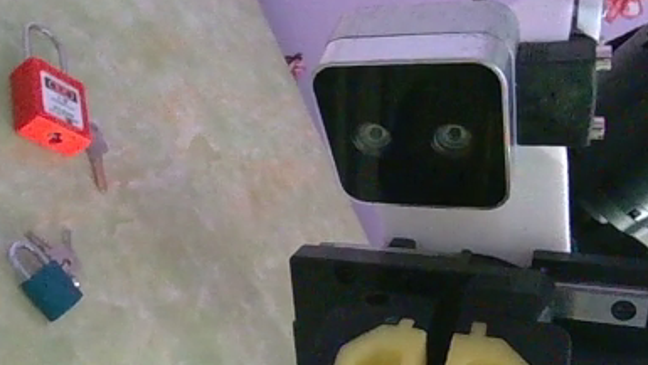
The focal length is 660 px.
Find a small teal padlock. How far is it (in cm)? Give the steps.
Position in the image: (53, 291)
Endpoints: (12, 244), (68, 309)
Apparent size = sqrt((68 - 12)^2 + (309 - 244)^2) = 86 px
Actual size: about 4.3 cm
Depth = focal length * actual size / apparent size = 660 * 4.3 / 86 = 33.0 cm
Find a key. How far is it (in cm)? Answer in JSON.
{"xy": [98, 148], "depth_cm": 42.8}
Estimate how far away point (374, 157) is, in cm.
15.4
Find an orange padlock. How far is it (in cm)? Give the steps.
Position in the image: (46, 95)
Endpoints: (13, 93), (83, 87)
Apparent size = sqrt((83 - 13)^2 + (93 - 87)^2) = 70 px
Actual size: about 4.2 cm
Depth = focal length * actual size / apparent size = 660 * 4.2 / 70 = 39.6 cm
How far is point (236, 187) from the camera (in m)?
0.568
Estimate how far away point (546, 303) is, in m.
0.155
